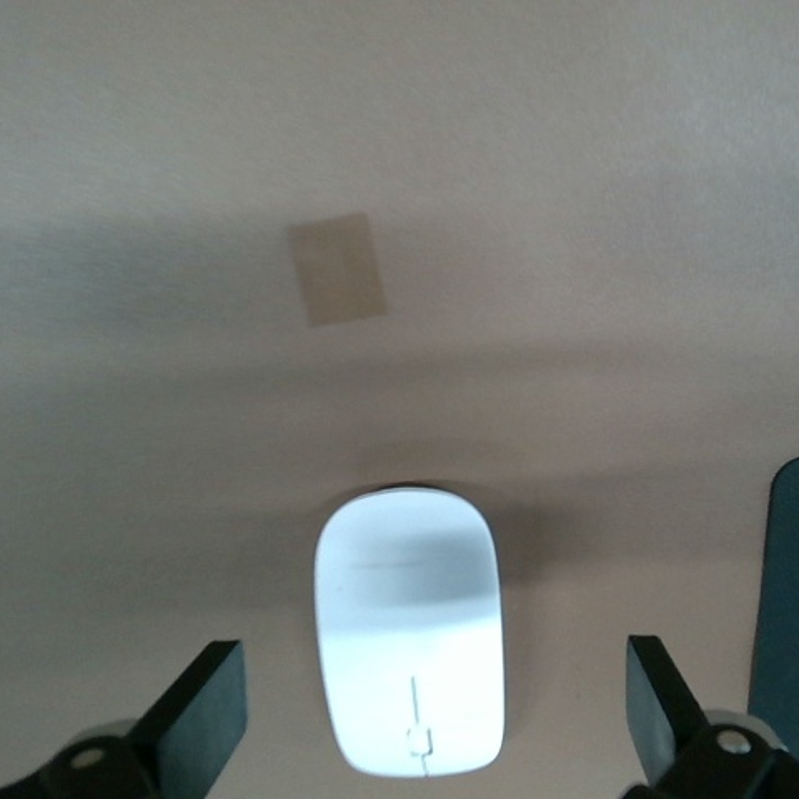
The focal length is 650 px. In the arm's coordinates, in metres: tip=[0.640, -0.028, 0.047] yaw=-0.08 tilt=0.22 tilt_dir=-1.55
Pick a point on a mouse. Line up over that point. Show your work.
Mouse: pixel (410, 625)
Going straight down, the gripper lands at: (443, 562)
Error right in the picture ≈ -0.011 m
Error up in the picture ≈ -0.021 m
Picture right, in the arm's axes = (cos(yaw), sin(yaw)) = (cos(-0.08), sin(-0.08)) = (0.997, -0.080)
Picture up, in the arm's axes = (-sin(yaw), cos(yaw)) = (0.080, 0.997)
Move = error right * picture right + error up * picture up = -0.011 * (0.997, -0.080) + (-0.021) * (0.080, 0.997) = (-0.013, -0.020) m
Target = tip + move = (0.640, -0.028) + (-0.013, -0.020) = (0.627, -0.048) m
Distance to move = sqrt((-0.013)^2 + (-0.020)^2) = 0.024 m
Lined up to begin with (within 0.02 m)? 0.024 >= 0.02, so no
